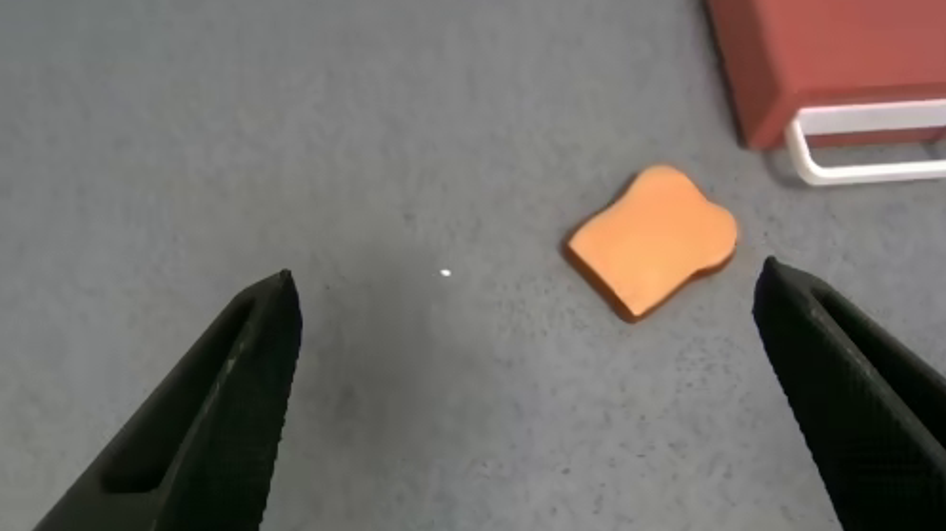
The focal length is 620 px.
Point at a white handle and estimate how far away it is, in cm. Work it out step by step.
Position in the image: (926, 113)
Edges: (886, 103), (891, 179)
Span in the image = √((891 - 886)² + (179 - 103)²) = 76 px
Actual span ≈ 6.1 cm
Depth = focal length · actual span / span in the image = 620 · 6.1 / 76 = 49.8 cm
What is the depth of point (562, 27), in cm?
56.1
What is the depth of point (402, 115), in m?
0.53
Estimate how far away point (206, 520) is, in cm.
7.8
